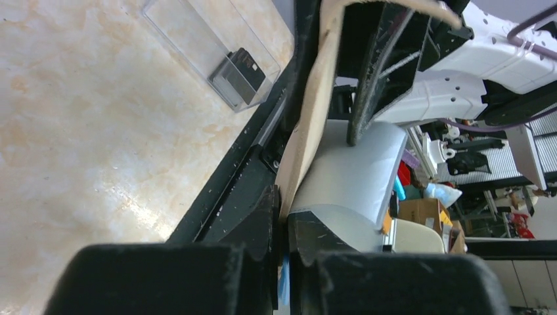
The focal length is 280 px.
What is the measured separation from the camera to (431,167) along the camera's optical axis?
4.432ft

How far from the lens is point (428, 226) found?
9.650 ft

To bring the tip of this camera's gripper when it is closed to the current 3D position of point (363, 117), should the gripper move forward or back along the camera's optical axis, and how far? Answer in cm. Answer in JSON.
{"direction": "back", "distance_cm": 1.8}

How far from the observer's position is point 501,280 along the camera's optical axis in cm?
370.1

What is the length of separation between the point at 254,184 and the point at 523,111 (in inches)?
16.03

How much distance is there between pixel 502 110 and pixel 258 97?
0.37m

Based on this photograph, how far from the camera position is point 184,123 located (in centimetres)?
38.9

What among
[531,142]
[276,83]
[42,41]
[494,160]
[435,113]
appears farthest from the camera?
[494,160]

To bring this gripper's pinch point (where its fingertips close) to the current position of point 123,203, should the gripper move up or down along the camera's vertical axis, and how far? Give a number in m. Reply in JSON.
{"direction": "down", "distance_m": 0.031}

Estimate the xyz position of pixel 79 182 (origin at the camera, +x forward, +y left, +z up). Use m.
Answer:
(0.278, 0.201, -0.025)

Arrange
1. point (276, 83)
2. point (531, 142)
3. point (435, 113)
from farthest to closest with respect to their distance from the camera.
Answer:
point (531, 142)
point (276, 83)
point (435, 113)

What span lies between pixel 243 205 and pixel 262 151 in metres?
0.10

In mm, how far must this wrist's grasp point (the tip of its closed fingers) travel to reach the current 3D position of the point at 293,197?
42

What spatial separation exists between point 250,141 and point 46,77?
28.3cm

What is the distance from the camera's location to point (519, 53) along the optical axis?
0.32m

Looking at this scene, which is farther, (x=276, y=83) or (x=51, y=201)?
(x=276, y=83)

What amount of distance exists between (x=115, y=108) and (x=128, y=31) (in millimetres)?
109

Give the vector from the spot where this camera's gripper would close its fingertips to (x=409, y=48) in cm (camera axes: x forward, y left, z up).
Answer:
(2.0, -7.6, 8.5)

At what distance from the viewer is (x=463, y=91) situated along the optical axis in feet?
1.37

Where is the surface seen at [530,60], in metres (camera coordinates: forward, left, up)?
(0.324, -0.285, 0.113)

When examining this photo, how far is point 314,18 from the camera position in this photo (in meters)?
0.14

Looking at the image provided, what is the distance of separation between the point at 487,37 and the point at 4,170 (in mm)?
476

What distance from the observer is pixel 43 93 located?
27.1 centimetres

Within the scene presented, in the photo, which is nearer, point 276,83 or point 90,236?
point 90,236

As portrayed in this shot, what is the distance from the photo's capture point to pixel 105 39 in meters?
0.33

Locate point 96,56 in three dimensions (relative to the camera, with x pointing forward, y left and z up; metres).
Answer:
(0.317, 0.211, 0.114)

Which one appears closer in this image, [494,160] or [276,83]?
[276,83]
